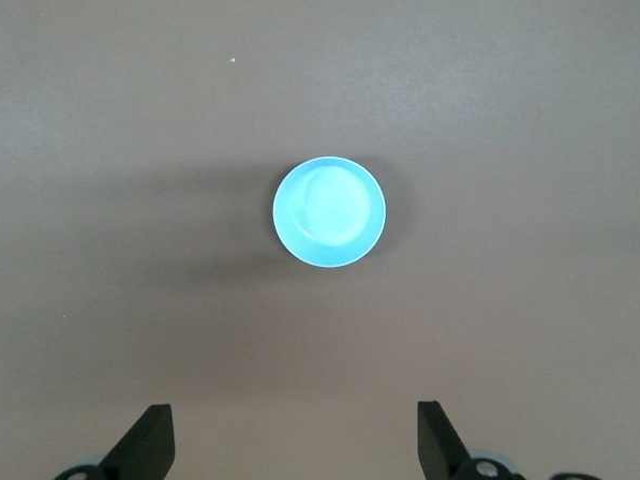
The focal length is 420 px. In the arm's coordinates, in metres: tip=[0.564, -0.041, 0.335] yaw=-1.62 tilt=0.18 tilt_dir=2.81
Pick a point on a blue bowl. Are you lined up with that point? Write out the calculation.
Blue bowl: pixel (330, 211)
Spot straight below the gripper: (325, 226)
Offset right in the picture ≈ 0.006 m
Offset up in the picture ≈ 0.017 m
Picture right, in the arm's axes = (cos(yaw), sin(yaw)) = (cos(-1.62), sin(-1.62)) = (-0.049, -0.999)
Picture up, in the arm's axes = (-sin(yaw), cos(yaw)) = (0.999, -0.049)
Move = offset right * picture right + offset up * picture up = 0.006 * (-0.049, -0.999) + 0.017 * (0.999, -0.049) = (0.017, -0.007) m
Goal = tip + move = (0.564, -0.041) + (0.017, -0.007) = (0.581, -0.048) m
Length of the move = sqrt(0.017^2 + (-0.007)^2) = 0.018 m
Lined up (within 0.02 m)? 0.018 < 0.02, so yes
